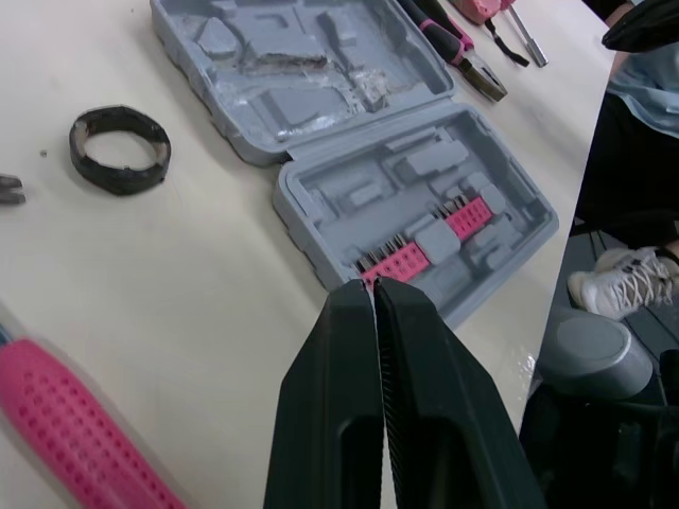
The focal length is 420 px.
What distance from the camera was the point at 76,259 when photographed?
0.179 metres

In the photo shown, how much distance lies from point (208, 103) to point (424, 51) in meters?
0.194

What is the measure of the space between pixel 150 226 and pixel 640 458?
0.360 meters

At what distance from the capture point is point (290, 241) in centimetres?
22.2

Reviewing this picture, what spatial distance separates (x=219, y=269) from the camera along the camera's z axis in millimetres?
201

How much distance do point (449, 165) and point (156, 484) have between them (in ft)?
0.832

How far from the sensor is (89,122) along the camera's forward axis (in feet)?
0.649

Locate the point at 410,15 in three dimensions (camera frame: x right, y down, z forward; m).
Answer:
(0.068, -0.217, 0.373)

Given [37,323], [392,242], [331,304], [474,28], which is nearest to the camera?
[331,304]

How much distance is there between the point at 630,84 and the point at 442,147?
83.3 centimetres

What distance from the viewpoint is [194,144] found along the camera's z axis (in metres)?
0.226

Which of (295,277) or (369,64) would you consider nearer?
(295,277)

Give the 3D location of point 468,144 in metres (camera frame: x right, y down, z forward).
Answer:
(0.103, -0.086, 0.322)

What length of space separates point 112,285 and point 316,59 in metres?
0.197

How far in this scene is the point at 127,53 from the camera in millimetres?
234

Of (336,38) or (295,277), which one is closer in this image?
(295,277)

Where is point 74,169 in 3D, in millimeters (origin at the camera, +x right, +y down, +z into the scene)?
(-120, -41, 194)

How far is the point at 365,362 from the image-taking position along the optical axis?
0.214 feet

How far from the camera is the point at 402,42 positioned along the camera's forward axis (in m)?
0.340

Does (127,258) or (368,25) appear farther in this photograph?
(368,25)

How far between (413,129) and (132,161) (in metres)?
0.181

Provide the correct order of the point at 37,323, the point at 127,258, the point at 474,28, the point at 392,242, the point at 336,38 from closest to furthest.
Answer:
the point at 37,323 < the point at 127,258 < the point at 392,242 < the point at 336,38 < the point at 474,28

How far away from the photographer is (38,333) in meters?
0.162
